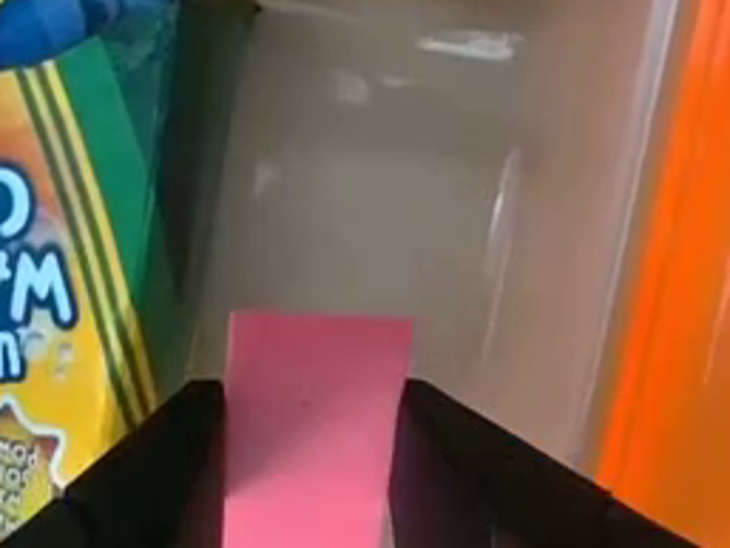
Give me the range from the camera to the pink eraser at (311, 469). Answer: around 10.5 cm
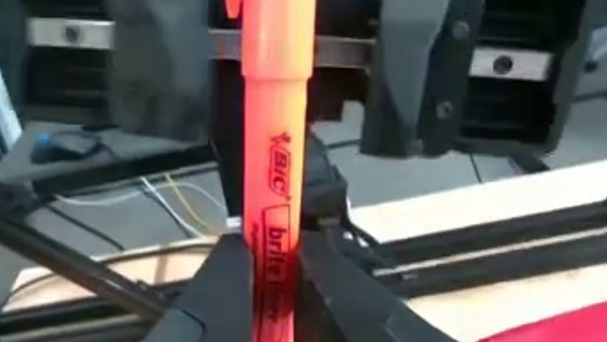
Give me the range from the camera to the point at (397, 310). Answer: around 7.7 cm
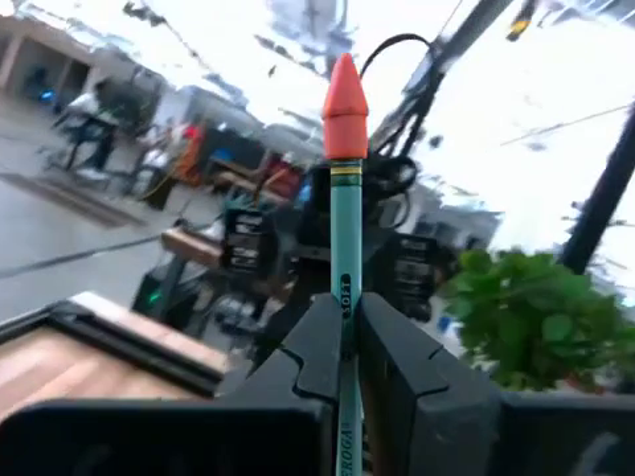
Give me the range from the camera to the point at (548, 83). Answer: around 428.2 cm
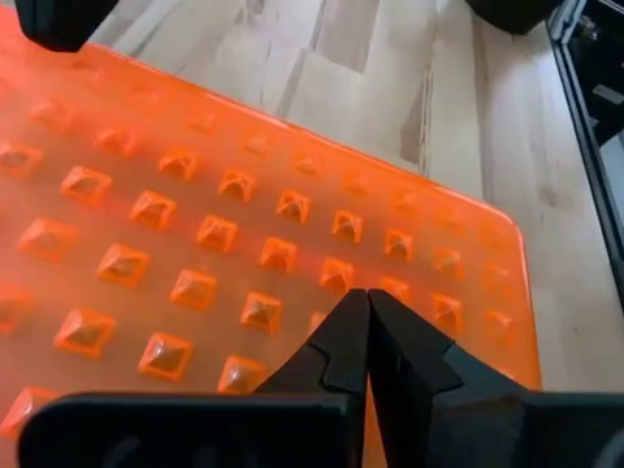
Give me the range from the camera to the point at (495, 228). Answer: around 15.0 cm
